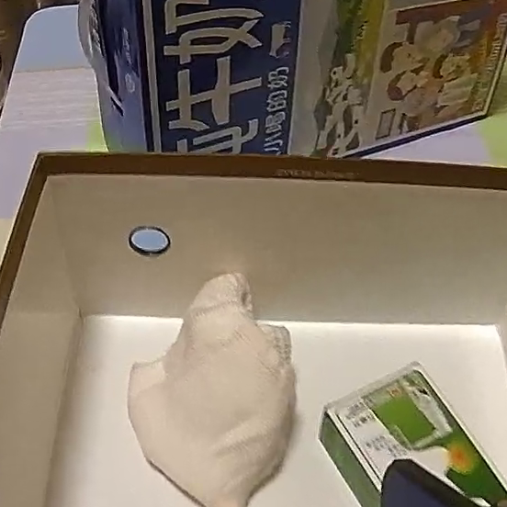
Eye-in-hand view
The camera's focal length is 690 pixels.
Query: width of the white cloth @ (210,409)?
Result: approximately 8.7 cm
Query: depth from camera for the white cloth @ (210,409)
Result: approximately 30.3 cm
